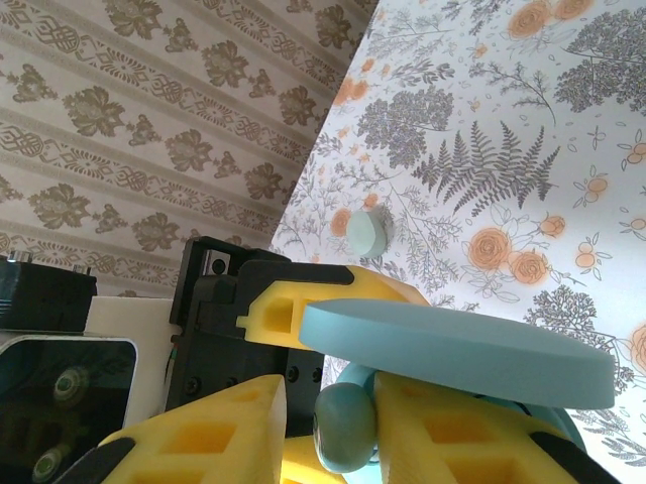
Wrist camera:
An arm moving in from the image's left side grabs the first object it reaches horizontally. Which is it, the lid at (454, 348) or the pale cyan earbud at (343, 426)? The pale cyan earbud.
Starting above the lid at (454, 348), does the gripper need to move right in the image to reach the pale cyan earbud at (343, 426)? No.
